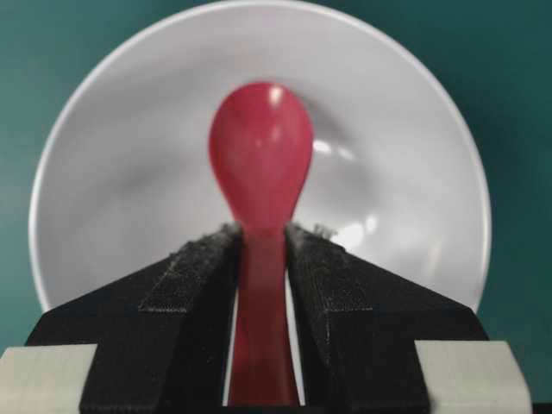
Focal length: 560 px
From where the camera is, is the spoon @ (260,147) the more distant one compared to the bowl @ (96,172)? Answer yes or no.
No.
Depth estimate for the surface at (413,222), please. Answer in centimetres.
I'd say 22.0 cm.
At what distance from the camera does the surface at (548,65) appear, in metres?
Its depth is about 0.251 m.
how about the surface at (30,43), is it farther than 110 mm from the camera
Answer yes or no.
Yes.
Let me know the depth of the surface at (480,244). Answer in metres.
0.185 m, roughly.
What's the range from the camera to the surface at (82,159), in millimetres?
Depth: 218 mm.
